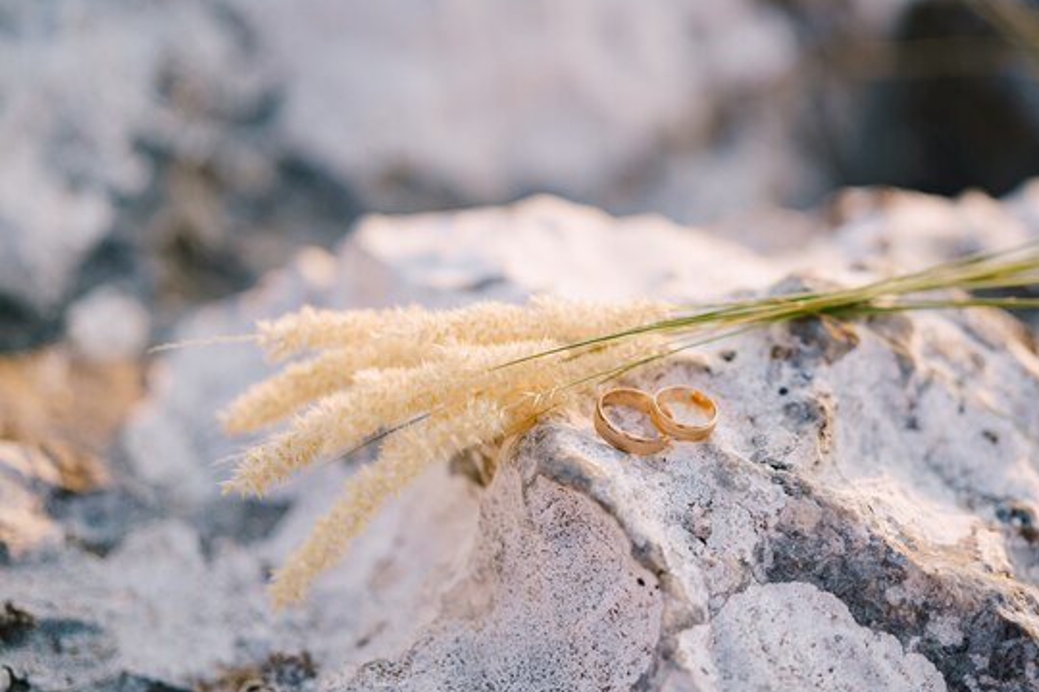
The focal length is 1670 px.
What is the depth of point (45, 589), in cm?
49.4
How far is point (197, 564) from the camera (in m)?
0.523
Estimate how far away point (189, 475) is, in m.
0.570
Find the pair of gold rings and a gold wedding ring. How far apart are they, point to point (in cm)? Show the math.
Pair of gold rings: pixel (657, 418), depth ≈ 45.3 cm
Gold wedding ring: pixel (618, 431), depth ≈ 44.5 cm
Offset in the image plane ≈ 1.1 cm
Depth offset = 45.3 - 44.5 = 0.8 cm
Straight-line distance = sqrt(offset in the image plane^2 + depth offset^2) = sqrt(1.1^2 + 0.8^2) = 1.4 cm
